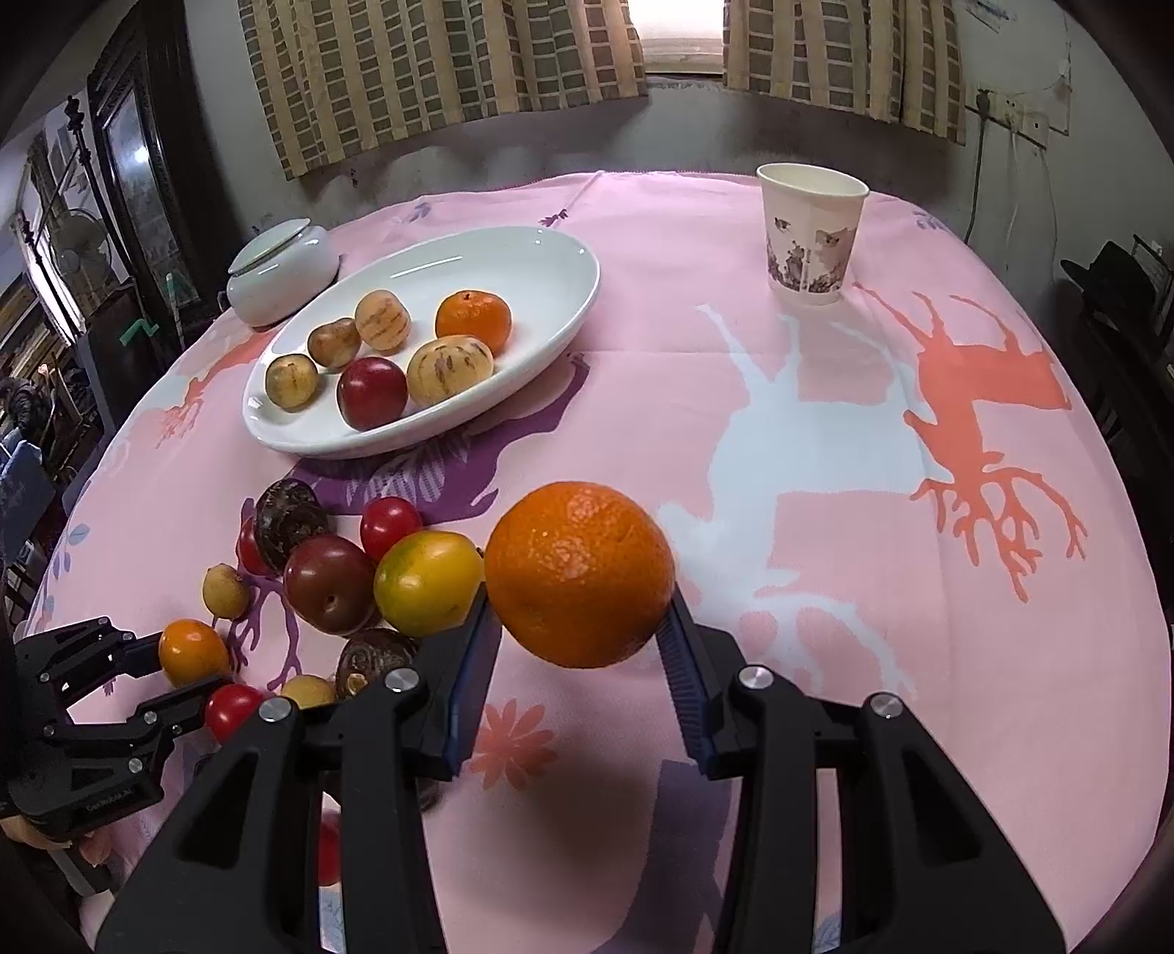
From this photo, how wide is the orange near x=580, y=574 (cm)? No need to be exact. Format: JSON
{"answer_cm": 4}
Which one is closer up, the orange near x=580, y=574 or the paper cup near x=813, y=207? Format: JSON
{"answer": "orange"}
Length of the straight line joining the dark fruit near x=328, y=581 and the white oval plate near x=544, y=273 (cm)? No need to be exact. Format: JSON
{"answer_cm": 25}
